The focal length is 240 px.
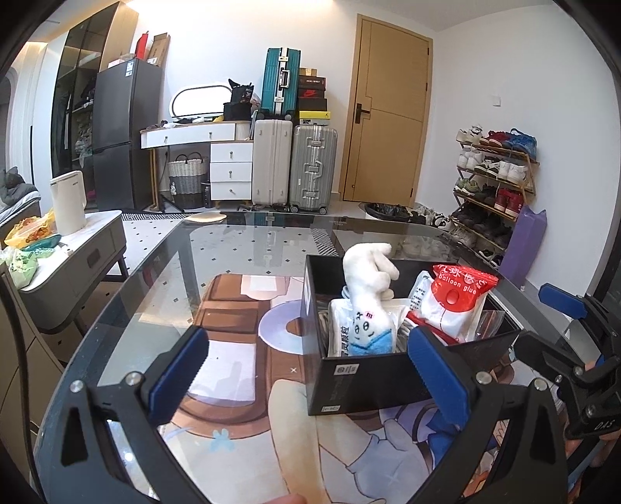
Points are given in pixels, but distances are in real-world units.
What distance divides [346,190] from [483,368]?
2.466 meters

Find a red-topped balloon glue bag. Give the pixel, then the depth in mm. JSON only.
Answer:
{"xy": [456, 299], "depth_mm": 164}

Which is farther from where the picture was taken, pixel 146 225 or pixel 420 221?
pixel 420 221

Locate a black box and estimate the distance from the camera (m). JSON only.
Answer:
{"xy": [388, 382], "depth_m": 0.135}

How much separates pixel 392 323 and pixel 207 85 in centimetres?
241.0

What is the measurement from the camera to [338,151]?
2238mm

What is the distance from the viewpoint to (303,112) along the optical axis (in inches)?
66.10

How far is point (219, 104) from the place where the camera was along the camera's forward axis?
174.4cm

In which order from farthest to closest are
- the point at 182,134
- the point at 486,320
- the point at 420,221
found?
the point at 420,221 > the point at 182,134 > the point at 486,320

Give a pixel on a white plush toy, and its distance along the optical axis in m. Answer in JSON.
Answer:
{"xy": [366, 287], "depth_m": 0.169}

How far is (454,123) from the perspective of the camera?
68.72 inches

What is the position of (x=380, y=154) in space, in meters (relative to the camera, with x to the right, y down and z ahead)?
(0.764, -1.109, 2.297)

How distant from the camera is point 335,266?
8.90 inches

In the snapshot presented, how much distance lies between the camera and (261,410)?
0.149 m

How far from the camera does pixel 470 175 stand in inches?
60.63

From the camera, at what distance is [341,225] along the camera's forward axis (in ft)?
1.788

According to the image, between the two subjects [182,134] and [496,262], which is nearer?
[496,262]

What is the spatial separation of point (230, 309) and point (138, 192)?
6.998 ft

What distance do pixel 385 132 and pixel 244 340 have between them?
256.9 centimetres

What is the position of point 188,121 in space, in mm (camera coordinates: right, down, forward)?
(-1000, -1130, 1547)

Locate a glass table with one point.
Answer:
(240, 248)
